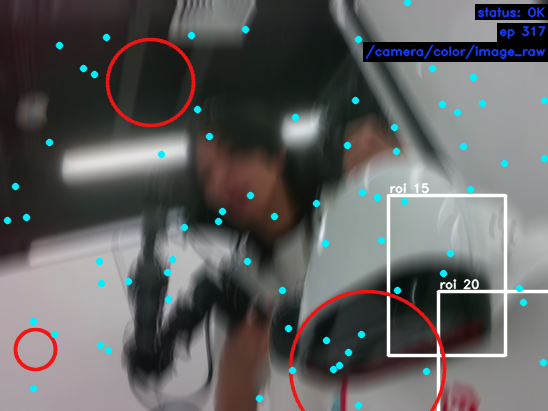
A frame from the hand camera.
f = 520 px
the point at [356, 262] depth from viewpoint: 28.7 cm
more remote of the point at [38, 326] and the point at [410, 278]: the point at [38, 326]
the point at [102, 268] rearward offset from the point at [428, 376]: 117.9 cm
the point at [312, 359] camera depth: 31.4 cm
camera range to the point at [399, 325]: 25.2 cm
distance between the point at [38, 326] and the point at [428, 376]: 127.0 cm
